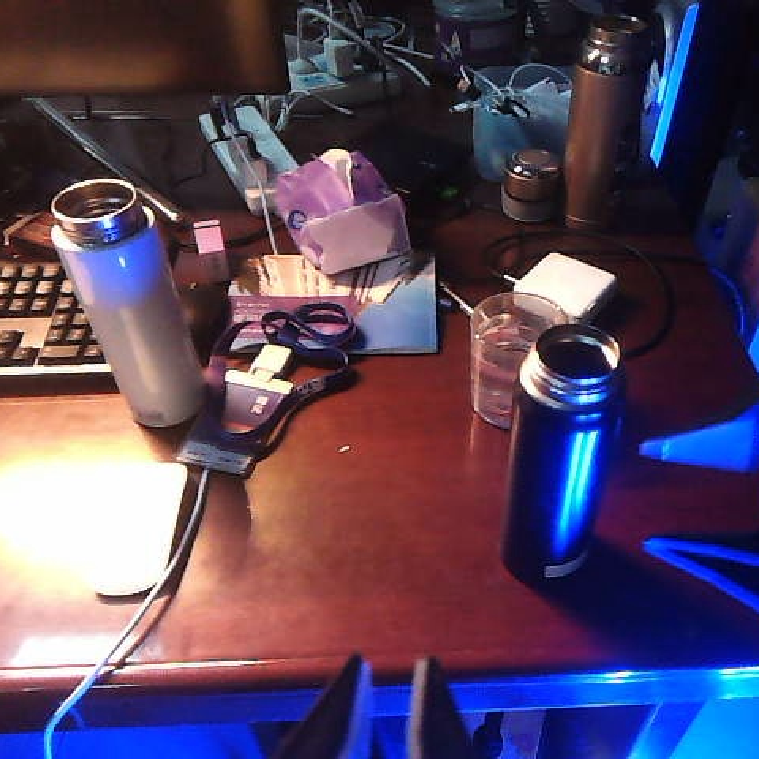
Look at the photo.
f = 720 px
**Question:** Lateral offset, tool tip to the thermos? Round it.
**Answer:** 6 centimeters right

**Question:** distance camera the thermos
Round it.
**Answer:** approximately 41 centimeters

